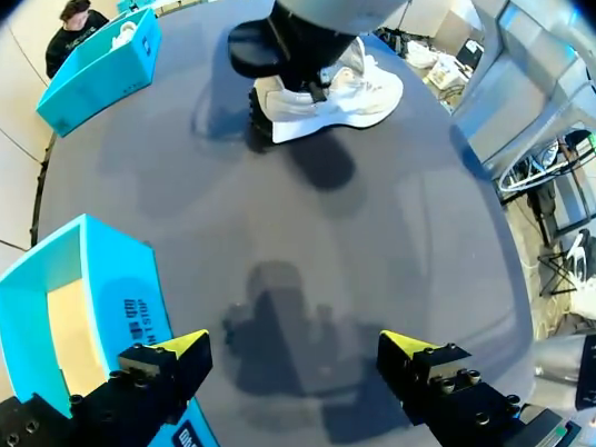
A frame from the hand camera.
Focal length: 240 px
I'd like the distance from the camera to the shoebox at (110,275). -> 17.1 centimetres
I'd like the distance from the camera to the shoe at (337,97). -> 30.1 centimetres
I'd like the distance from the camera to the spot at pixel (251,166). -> 33.8 centimetres
